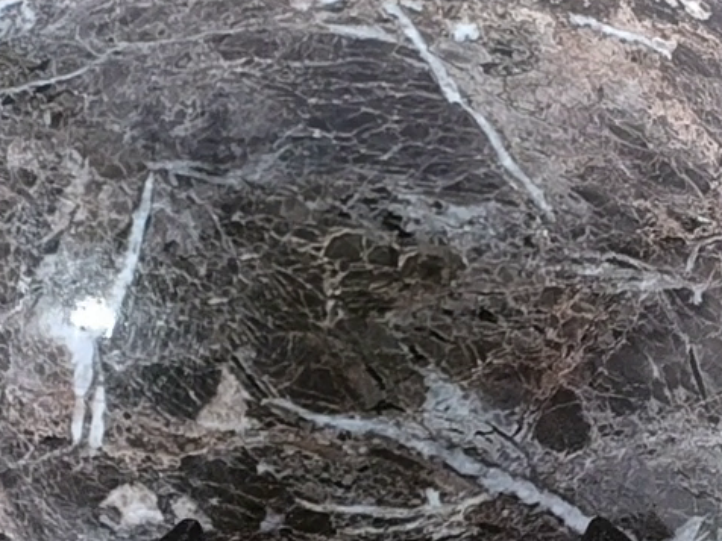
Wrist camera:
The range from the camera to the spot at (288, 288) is 0.124 m.
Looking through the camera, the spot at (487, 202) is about 0.134 m away.
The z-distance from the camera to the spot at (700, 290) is 0.136 m.
